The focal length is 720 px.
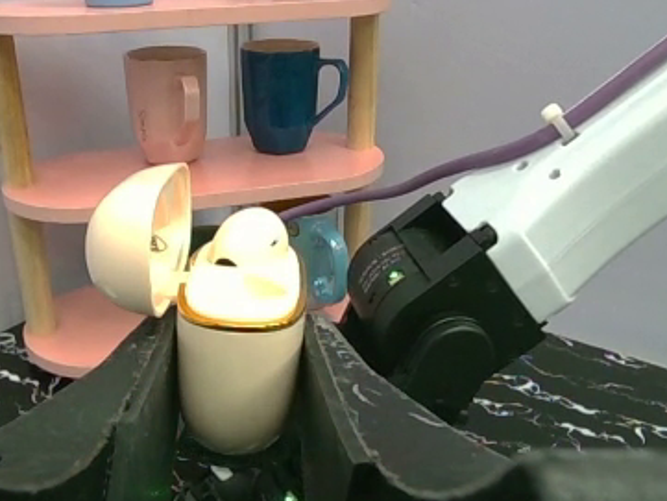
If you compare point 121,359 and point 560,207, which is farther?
point 560,207

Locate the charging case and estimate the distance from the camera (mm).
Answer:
(241,381), 119 mm

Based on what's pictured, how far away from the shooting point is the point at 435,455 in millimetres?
78

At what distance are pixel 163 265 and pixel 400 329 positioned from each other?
191 millimetres

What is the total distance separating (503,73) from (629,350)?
334mm

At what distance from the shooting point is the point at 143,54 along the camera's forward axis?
0.696 metres

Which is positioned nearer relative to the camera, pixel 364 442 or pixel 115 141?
pixel 364 442

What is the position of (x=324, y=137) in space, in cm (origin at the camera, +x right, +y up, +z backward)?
(-1.2, 13.1, -83.8)

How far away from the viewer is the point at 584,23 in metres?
0.773

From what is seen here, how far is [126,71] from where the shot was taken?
69.3 centimetres

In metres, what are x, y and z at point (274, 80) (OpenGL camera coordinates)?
(-0.061, 0.172, -0.725)

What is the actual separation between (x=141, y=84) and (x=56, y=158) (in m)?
0.153

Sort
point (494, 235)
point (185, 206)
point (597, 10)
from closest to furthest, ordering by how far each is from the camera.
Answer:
point (185, 206), point (494, 235), point (597, 10)

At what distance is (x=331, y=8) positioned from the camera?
2.160 ft

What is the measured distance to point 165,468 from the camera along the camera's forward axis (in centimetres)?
11.2

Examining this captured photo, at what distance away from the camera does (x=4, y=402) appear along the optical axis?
67.5 centimetres

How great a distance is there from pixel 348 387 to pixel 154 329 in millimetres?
42

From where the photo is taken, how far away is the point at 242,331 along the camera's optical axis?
0.116 metres
